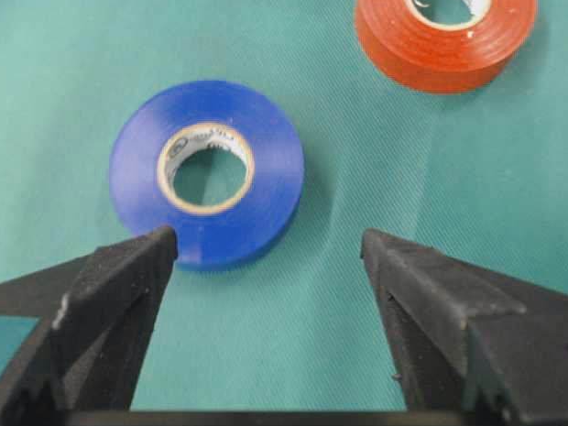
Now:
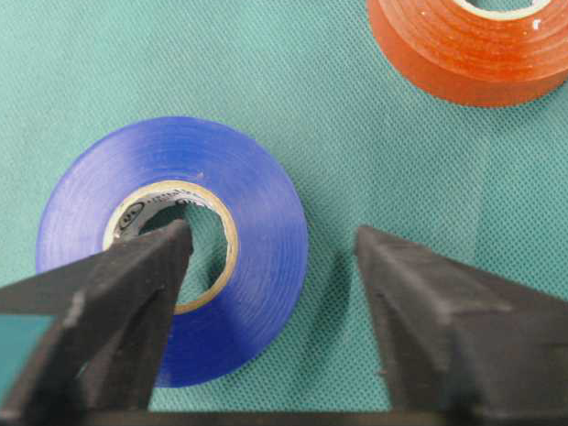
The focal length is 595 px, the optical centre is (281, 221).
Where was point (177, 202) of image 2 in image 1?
[209, 146]
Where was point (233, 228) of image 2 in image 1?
[251, 158]
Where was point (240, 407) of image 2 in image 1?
[246, 292]
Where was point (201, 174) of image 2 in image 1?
[231, 120]
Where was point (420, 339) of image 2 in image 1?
on the gripper
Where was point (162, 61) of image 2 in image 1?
[203, 47]
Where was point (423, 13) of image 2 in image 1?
[393, 22]
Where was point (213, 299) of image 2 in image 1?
[233, 205]
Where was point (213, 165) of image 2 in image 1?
[240, 114]
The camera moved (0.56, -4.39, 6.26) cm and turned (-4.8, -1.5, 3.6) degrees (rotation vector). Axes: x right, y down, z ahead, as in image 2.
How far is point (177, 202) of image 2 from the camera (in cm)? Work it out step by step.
Same point in image 1: (209, 146)
Lens distortion: small
Corrected for the turn = (209, 146) rotated by (4.8, 1.5, -3.6) degrees = (218, 99)
Parallax in y = 99 - 202 = -103 px
Pixels from centre = 99 - 221 = -122 px
Depth = (focal length · move down - pixels from centre · move ahead) / parallax = (595 · (-4.39) - (-122) · 6.26) / (-103) = (-2612.05 - (-763.72)) / (-103) = -1848.33 / (-103) = 17.9 cm
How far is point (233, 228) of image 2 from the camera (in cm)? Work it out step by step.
Same point in image 1: (251, 158)
Lens distortion: small
Corrected for the turn = (251, 158) rotated by (4.8, 1.5, -3.6) degrees = (261, 109)
Parallax in y = 109 - 228 = -119 px
Pixels from centre = 109 - 221 = -112 px
Depth = (focal length · move down - pixels from centre · move ahead) / parallax = (595 · (-4.39) - (-112) · 6.26) / (-119) = (-2612.05 - (-701.12)) / (-119) = -1910.93 / (-119) = 16.1 cm
